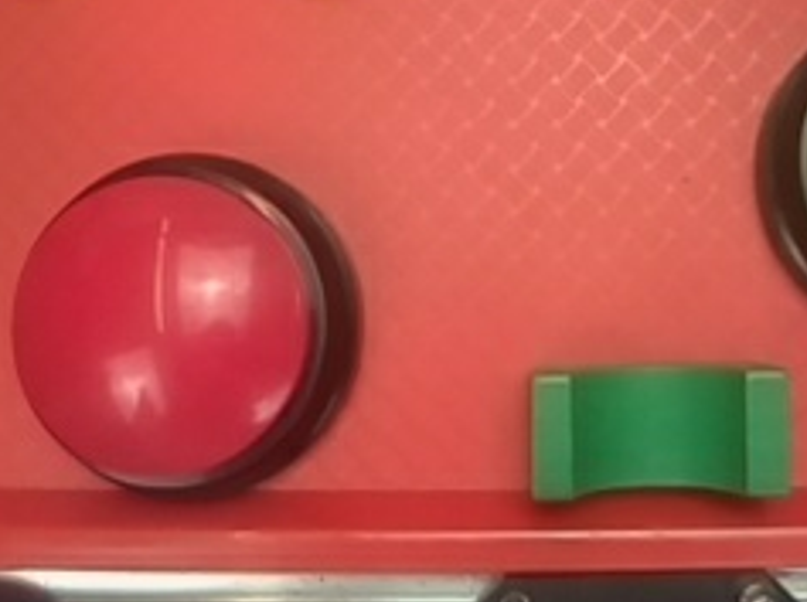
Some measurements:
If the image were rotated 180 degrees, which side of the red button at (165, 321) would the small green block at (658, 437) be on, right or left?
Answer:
Left
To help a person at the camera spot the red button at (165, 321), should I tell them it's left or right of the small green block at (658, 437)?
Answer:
Left
